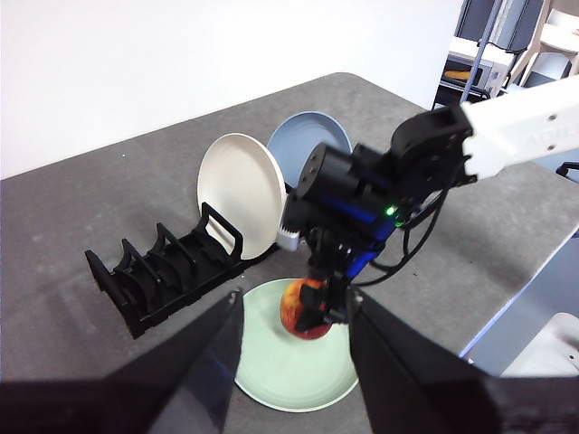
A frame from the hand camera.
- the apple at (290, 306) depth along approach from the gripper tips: 13.3 inches
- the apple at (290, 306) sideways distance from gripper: left 0.3 inches
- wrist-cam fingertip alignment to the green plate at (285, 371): left 0.6 inches, down 12.2 inches
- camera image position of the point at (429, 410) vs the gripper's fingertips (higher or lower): lower
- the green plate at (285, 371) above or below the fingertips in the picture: below
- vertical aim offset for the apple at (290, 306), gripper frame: down 8.6 inches
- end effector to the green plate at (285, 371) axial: 12.8 inches
